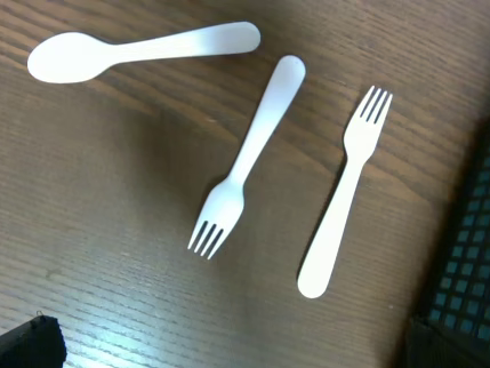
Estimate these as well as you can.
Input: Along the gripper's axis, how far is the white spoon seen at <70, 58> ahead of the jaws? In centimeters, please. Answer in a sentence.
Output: The fingertips would come level with the white spoon seen at <70, 58> after a forward move of 19.5 cm.
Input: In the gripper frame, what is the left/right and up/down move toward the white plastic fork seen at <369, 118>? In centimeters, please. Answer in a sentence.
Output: The planar move that aligns the end effector with the white plastic fork seen at <369, 118> is 10.6 cm to the right and 0.7 cm up.
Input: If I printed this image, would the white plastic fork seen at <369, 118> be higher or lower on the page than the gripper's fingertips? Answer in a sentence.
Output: In the image, the white plastic fork seen at <369, 118> appears higher than the gripper's fingertips.
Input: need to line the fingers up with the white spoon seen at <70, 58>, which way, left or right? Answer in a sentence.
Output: With respect to the fingers, the white spoon seen at <70, 58> is located on the left.
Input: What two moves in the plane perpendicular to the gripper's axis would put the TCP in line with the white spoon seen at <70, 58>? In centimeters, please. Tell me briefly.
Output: Shift 10.8 cm to the left and 5.2 cm up.
